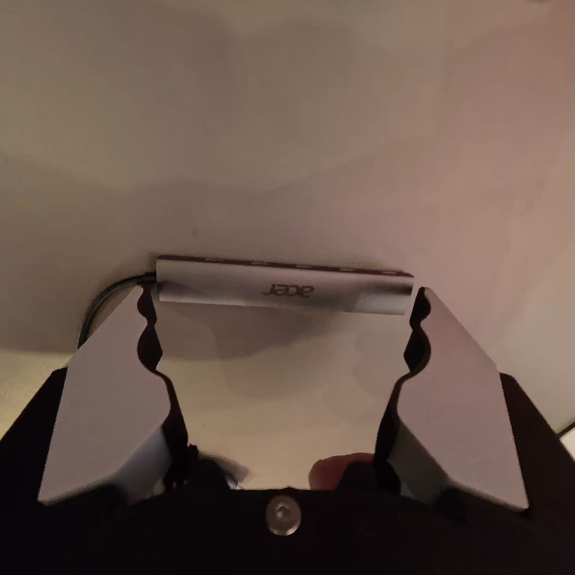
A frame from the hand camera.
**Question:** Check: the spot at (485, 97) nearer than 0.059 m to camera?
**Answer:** nope

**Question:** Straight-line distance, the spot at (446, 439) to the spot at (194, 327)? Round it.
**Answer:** 12 cm

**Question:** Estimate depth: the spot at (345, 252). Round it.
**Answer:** 15 cm

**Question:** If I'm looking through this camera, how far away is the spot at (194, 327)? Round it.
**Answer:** 15 cm

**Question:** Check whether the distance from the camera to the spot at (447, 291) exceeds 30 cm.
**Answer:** nope

